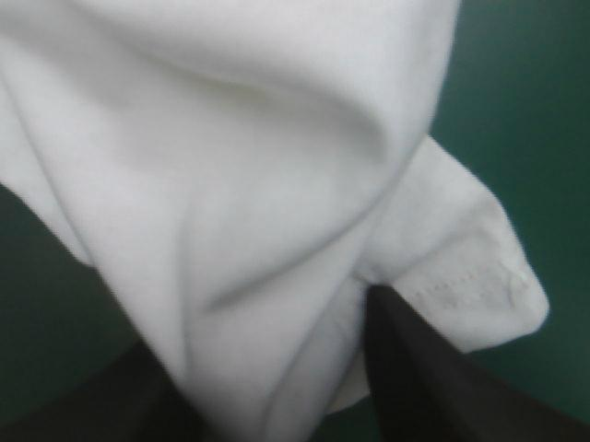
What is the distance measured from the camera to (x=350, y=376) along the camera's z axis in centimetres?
11.9

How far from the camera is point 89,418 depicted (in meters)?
0.063

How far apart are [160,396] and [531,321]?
8.9 cm

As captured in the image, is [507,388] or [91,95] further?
[91,95]

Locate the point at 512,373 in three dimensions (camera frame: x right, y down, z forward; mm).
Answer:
(60, 48, 125)

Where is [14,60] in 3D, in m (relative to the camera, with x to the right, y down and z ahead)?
(-0.057, -0.029, 0.095)

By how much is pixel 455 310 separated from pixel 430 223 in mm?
23

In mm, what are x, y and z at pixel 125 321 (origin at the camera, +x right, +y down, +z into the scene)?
(-42, 31, 115)

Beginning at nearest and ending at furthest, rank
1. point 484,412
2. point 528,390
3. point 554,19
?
point 484,412 → point 554,19 → point 528,390

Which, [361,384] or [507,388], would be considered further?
[361,384]

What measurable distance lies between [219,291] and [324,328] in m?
0.029

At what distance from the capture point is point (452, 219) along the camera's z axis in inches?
4.27

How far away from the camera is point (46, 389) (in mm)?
120

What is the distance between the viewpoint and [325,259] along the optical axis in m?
0.102

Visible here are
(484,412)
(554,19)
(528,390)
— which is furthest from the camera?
(528,390)

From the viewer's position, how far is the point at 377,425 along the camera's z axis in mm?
129

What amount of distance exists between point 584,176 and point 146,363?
10.4 centimetres

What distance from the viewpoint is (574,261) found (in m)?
0.115

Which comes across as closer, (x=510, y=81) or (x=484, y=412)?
(x=484, y=412)

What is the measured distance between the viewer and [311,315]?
10.0 cm

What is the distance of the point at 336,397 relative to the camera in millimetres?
120

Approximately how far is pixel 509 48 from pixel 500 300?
0.194ft

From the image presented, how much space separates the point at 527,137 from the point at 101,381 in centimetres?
10.0
